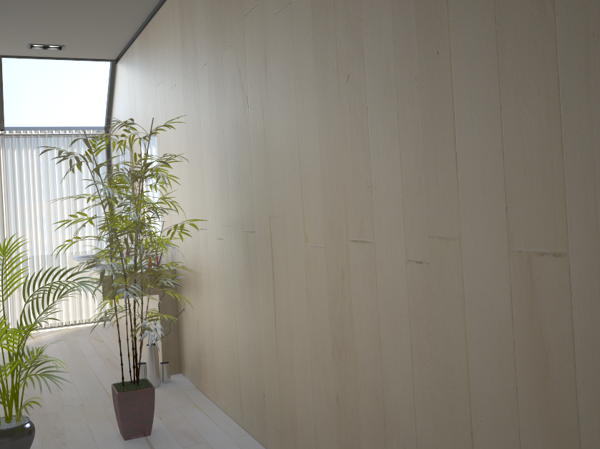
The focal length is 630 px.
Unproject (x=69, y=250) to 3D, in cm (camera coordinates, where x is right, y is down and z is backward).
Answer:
(-246, 27, -670)

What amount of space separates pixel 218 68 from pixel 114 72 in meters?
3.30

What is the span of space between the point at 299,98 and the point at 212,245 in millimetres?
1459

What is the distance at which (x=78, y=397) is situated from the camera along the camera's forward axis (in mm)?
4233

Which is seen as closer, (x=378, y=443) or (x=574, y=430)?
(x=574, y=430)

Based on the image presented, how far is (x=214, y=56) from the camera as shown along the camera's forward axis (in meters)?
3.57

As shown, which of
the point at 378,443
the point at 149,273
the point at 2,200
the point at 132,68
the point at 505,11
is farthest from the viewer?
the point at 2,200

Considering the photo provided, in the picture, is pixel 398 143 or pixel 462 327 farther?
pixel 398 143

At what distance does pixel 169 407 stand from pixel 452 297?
261cm

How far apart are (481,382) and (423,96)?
0.83m

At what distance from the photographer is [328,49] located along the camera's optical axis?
7.80 feet

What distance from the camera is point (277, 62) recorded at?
9.19 feet

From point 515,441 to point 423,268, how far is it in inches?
21.2

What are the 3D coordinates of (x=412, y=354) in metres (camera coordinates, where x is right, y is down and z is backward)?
(0.35, 0.41, -2.03)

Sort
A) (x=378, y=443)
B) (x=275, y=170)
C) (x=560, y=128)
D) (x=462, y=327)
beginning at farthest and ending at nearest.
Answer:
(x=275, y=170)
(x=378, y=443)
(x=462, y=327)
(x=560, y=128)

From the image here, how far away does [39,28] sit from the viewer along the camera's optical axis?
5.05 metres

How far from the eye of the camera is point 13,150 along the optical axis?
21.0 feet

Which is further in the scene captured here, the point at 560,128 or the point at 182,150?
the point at 182,150

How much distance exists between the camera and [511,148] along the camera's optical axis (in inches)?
62.4

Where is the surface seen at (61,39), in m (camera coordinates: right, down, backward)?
(-2.09, -1.63, -5.43)

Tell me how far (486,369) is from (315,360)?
1.05m

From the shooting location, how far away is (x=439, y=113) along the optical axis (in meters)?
1.82

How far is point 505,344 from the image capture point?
1.66 metres
